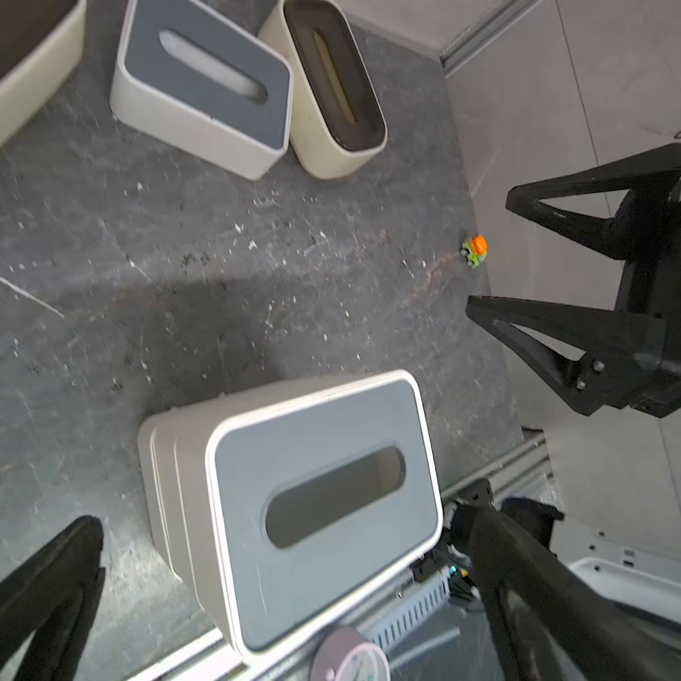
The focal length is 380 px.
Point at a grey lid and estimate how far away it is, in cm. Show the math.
Location: (274, 455)
Edge pixels: (297, 411), (351, 590)
Size in the image = √((351 - 297)² + (590 - 411)²) = 187 px
Physical size ≈ 11.1 cm
Distance = focal length × physical size / size in the image = 380 × 11.1 / 187 = 22.6 cm
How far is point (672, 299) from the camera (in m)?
0.155
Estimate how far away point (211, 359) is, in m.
0.403
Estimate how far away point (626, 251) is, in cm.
22.6
